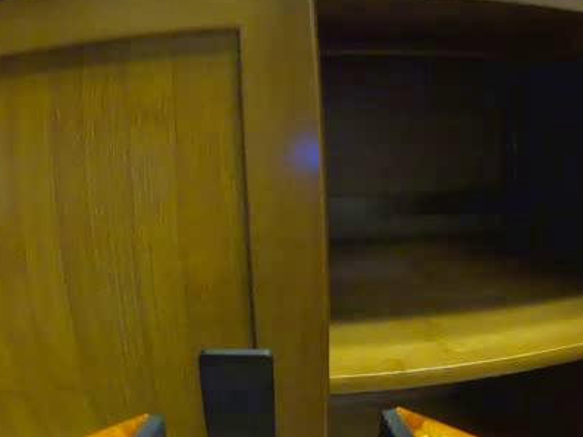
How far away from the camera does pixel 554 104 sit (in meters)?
0.45

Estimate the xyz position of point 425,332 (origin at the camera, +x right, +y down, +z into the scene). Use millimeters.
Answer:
(85, 83, 283)

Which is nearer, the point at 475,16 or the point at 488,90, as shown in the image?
the point at 475,16

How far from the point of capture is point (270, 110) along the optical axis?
19.8 cm

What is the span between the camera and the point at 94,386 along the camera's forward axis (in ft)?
0.72

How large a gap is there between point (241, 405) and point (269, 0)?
0.20 metres

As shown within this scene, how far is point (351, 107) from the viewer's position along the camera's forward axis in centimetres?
55.3

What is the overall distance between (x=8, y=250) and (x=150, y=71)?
124 mm

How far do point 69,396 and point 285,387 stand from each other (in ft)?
0.39

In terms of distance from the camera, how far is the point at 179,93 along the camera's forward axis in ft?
0.64

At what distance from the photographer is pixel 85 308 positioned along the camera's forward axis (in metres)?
0.21

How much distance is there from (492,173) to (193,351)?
1.600ft

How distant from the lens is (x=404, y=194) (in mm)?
572

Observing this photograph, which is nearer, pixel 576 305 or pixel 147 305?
pixel 147 305

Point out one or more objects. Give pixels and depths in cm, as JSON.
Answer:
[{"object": "inner shelf", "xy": [494, 340], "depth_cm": 25.7}, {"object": "shoe cabinet", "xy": [81, 219], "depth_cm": 20.4}]

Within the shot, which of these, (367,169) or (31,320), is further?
(367,169)

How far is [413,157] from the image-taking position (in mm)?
567

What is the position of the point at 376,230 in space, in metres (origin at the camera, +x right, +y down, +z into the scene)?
(0.106, 0.018, 0.574)
